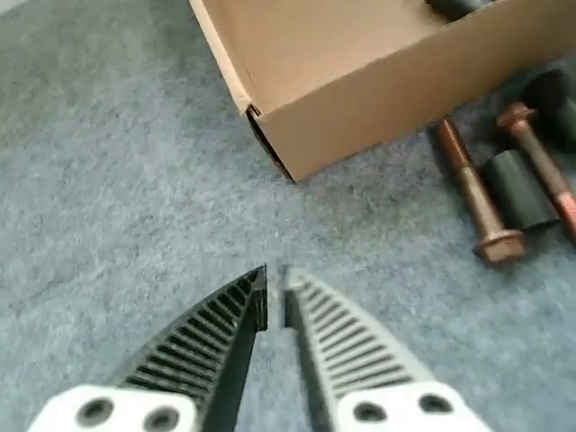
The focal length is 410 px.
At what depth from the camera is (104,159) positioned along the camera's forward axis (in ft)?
0.821

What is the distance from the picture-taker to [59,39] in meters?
0.311

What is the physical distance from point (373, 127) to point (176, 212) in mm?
112

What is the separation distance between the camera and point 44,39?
31.7cm

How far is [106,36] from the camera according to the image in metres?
0.295

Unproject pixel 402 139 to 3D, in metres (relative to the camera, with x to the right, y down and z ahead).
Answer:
(0.055, -0.037, 0.195)

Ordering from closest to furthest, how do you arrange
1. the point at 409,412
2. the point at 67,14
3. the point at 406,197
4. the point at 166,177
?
the point at 409,412 → the point at 406,197 → the point at 166,177 → the point at 67,14

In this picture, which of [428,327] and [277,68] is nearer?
[428,327]

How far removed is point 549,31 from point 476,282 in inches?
4.17

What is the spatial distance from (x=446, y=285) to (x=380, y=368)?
0.308 ft

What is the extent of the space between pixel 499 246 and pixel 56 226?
0.772 ft

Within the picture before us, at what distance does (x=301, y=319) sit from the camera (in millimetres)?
105

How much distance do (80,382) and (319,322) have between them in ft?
0.520

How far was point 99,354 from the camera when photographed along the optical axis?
20.4 cm

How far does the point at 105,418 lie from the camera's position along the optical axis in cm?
7.3

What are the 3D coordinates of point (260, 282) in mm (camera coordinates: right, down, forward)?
(-8, 20, 123)

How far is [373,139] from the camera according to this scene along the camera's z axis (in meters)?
0.191

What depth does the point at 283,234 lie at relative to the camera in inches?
7.73

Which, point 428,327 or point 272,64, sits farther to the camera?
point 272,64

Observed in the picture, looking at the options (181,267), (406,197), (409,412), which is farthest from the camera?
(181,267)

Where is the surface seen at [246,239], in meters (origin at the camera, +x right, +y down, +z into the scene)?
(-0.021, 0.012, 0.201)

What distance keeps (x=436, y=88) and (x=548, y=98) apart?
0.046m
